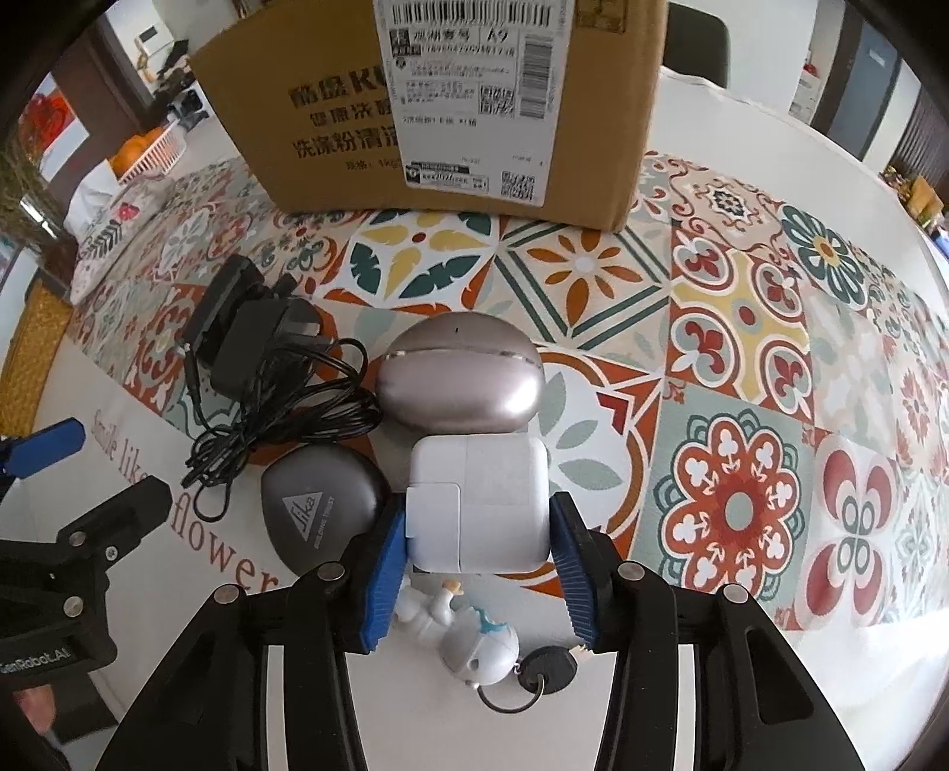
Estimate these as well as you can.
The estimated depth of the silver oval case at (460, 380) from the camera is 5 inches.
The distance from the camera to the small astronaut keychain at (469, 635) is 4 inches.
The 3D distance between the white charger block at (478, 505) and the cardboard box at (439, 101) comes to 6 inches.
From the camera's viewpoint, the closer of the white charger block at (478, 505) and the tablecloth at (742, 333) is the white charger block.
